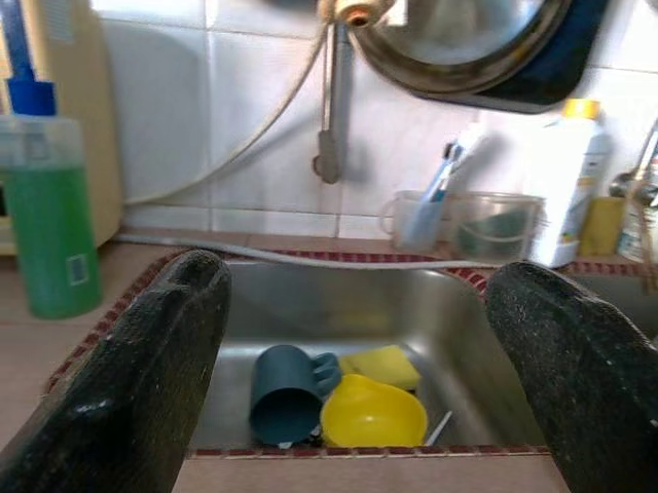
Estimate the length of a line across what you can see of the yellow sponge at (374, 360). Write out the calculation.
Actual span ≈ 9.5 cm
Edge pixels: (349, 354), (417, 372)
Span in pixels = sqrt((417 - 349)^2 + (372 - 354)^2) = 70 px
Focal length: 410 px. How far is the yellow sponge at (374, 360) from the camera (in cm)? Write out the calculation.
Distance = focal length * actual span / span in pixels = 410 * 9.5 / 70 = 55.6 cm
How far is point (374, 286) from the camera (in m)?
0.574
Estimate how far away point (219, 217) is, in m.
0.615
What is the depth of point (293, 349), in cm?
50.5
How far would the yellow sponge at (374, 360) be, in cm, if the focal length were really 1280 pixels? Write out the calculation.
Distance = focal length * actual span / span in pixels = 1280 * 9.5 / 70 = 173.7 cm
